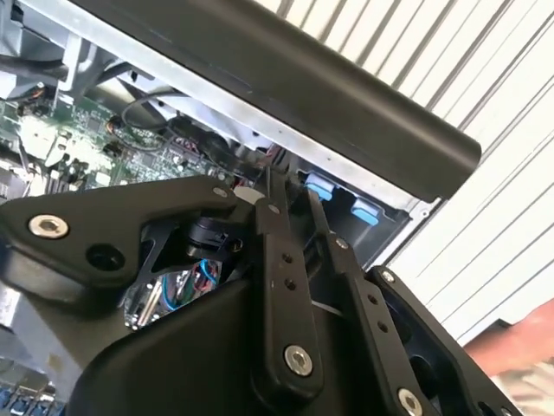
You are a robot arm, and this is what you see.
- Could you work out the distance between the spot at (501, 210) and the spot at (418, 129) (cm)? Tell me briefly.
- As the crow flies, the spot at (501, 210) to the spot at (418, 129) is 26.0 cm.
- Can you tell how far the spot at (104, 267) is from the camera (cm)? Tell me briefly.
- The spot at (104, 267) has a depth from the camera of 7.0 cm.
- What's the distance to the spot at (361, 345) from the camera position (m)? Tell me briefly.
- The estimated depth of the spot at (361, 345) from the camera is 0.080 m.
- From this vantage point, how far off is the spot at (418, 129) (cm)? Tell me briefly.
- The depth of the spot at (418, 129) is 16.8 cm.
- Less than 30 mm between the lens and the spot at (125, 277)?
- No
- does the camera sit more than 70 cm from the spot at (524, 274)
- No
